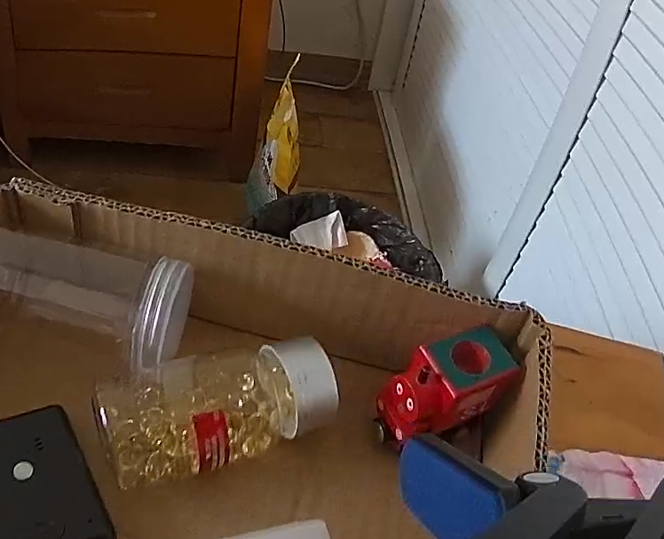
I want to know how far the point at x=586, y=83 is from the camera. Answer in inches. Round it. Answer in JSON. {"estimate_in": 25}
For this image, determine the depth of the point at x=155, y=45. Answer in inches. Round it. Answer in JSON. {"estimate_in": 39}
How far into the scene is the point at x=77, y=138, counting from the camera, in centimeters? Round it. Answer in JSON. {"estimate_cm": 112}
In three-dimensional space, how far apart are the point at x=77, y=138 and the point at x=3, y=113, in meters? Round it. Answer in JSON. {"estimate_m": 0.15}
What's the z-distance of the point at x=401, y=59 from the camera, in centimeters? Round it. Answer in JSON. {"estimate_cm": 145}
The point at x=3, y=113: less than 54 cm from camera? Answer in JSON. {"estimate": false}
